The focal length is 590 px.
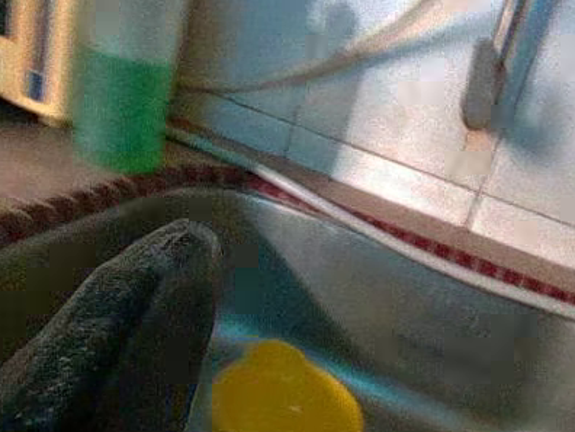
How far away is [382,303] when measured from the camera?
1.594 feet

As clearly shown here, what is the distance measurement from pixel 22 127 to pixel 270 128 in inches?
8.69

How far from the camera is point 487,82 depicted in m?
0.436

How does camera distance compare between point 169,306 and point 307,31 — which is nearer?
point 169,306

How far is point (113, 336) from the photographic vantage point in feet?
0.219

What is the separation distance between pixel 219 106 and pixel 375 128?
16.2 centimetres

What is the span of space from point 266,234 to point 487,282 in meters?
0.188

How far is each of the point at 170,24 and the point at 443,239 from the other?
277 mm

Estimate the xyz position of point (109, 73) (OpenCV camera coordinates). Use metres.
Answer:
(-0.121, -0.098, 0.418)

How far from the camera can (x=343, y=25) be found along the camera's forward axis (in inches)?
21.13

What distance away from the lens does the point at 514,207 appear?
52.0 cm

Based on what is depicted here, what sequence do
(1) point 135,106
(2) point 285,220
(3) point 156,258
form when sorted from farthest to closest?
(2) point 285,220 → (1) point 135,106 → (3) point 156,258

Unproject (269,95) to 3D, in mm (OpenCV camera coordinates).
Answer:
(-17, -118, 580)

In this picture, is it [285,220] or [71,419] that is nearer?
[71,419]

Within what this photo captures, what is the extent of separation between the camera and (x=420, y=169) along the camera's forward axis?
0.544m

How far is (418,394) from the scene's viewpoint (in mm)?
488

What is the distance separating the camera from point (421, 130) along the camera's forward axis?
0.534m

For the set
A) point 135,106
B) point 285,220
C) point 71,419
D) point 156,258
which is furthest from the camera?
point 285,220

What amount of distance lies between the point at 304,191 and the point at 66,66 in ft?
0.665

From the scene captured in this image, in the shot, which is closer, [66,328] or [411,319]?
[66,328]

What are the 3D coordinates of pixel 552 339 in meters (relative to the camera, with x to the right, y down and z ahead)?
(0.207, 0.097, 0.438)

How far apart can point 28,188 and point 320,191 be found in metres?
0.239

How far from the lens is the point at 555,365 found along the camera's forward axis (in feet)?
1.440
